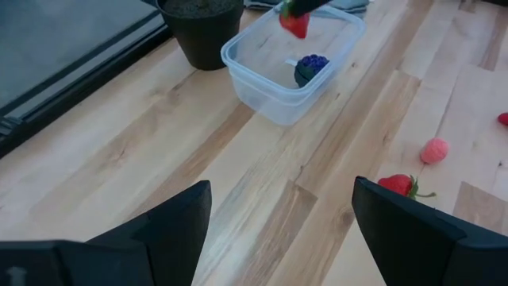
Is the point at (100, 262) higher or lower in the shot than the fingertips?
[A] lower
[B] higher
[A] lower
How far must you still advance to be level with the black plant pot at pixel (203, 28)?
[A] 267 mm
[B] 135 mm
[A] 267 mm
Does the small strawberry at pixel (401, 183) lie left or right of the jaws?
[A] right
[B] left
[A] right
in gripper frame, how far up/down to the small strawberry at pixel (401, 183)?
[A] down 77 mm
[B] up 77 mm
[A] down 77 mm
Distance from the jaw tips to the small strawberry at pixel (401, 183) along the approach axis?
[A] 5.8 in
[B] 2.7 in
[A] 5.8 in
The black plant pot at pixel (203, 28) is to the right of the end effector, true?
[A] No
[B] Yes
[A] No
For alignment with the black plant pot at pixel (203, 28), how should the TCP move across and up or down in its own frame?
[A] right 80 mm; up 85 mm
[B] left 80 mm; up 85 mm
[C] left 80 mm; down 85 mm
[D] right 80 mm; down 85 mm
[B] left 80 mm; up 85 mm
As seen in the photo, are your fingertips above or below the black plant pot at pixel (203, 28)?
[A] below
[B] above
[A] below
